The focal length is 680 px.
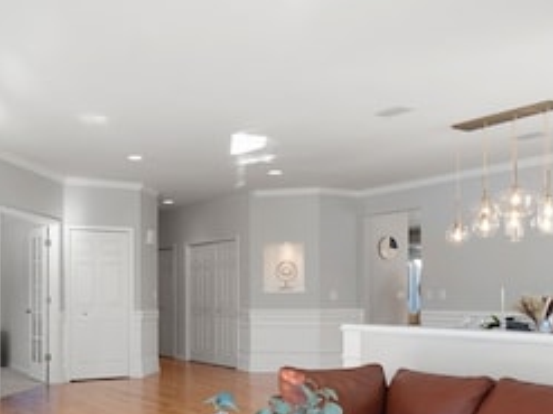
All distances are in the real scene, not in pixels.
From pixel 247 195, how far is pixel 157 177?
1540mm

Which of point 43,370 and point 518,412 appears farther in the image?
point 43,370

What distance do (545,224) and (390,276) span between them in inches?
184

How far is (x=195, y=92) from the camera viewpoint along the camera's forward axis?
17.0 ft

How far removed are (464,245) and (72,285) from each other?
15.4 ft

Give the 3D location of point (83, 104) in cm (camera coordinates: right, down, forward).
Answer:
(-151, -80, 528)

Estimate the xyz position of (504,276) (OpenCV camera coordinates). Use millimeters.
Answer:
(2477, 822, 8274)

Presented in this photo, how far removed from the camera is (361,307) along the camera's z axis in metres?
9.82

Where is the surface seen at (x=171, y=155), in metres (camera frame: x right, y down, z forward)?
(-1.12, -0.53, 7.21)

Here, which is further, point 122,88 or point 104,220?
point 104,220

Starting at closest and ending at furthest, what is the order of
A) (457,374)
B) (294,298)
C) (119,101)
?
(457,374), (119,101), (294,298)

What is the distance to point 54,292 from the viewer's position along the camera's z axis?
307 inches

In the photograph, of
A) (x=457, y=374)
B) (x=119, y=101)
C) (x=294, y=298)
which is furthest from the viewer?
(x=294, y=298)

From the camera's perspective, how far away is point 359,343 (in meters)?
4.82

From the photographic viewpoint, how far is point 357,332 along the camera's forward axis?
15.9 feet

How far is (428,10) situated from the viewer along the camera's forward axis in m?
4.05

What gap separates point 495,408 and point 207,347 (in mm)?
7077

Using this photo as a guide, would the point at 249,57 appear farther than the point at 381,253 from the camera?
No

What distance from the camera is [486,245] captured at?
849cm

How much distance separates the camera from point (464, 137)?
705 cm

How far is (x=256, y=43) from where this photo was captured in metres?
4.32

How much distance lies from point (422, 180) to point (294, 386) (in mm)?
5763

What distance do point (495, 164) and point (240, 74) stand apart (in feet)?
14.2
